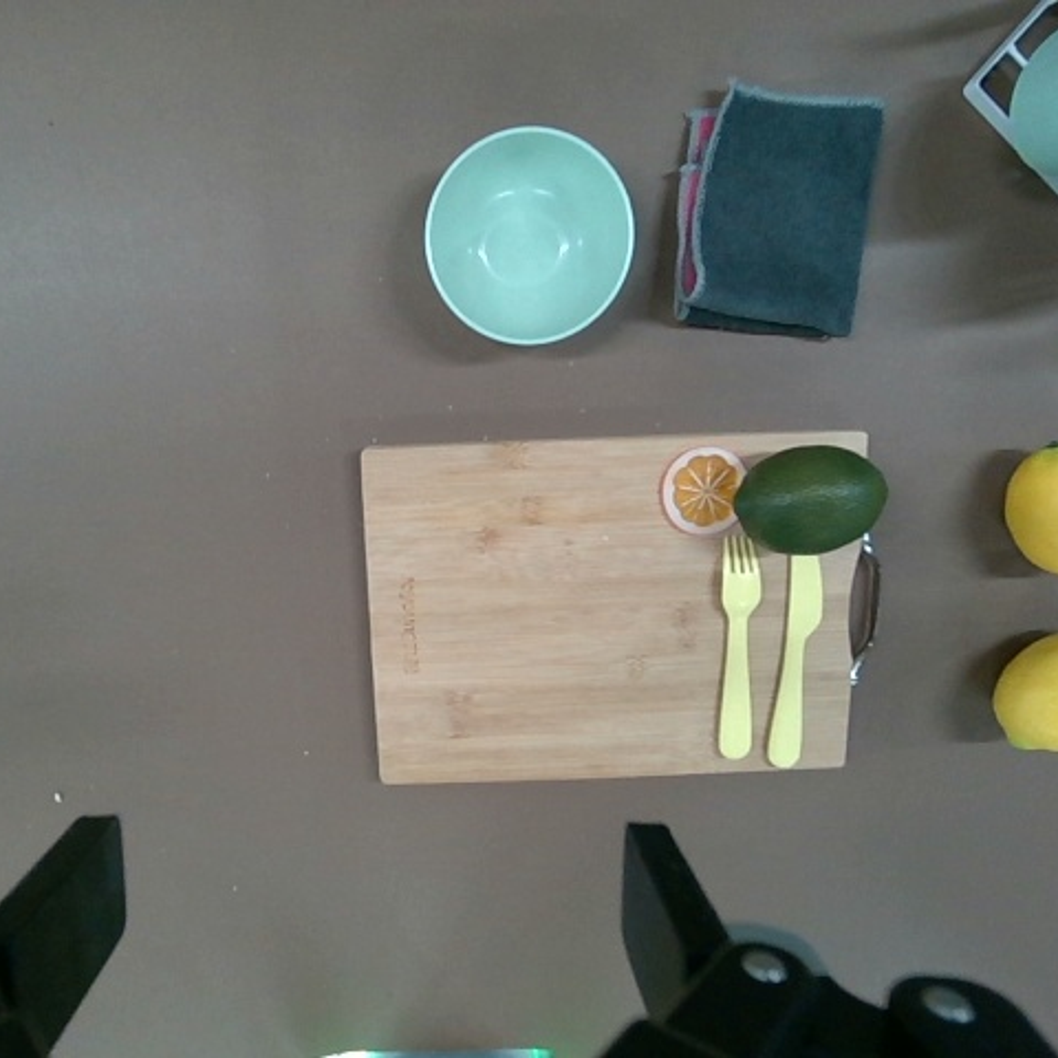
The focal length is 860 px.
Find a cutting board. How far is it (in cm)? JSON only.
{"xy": [547, 622], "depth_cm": 57.6}
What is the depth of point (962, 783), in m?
0.61
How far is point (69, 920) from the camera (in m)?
0.13
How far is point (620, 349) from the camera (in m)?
0.55
